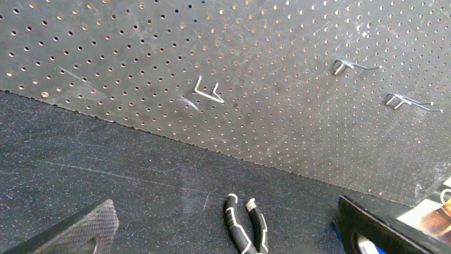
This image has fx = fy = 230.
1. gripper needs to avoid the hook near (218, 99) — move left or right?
right
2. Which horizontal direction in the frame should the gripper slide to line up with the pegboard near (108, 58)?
left
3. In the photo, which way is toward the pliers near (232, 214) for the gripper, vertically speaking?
down
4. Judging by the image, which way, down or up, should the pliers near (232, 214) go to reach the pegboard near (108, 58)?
up
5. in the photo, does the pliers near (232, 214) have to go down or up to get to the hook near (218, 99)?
up
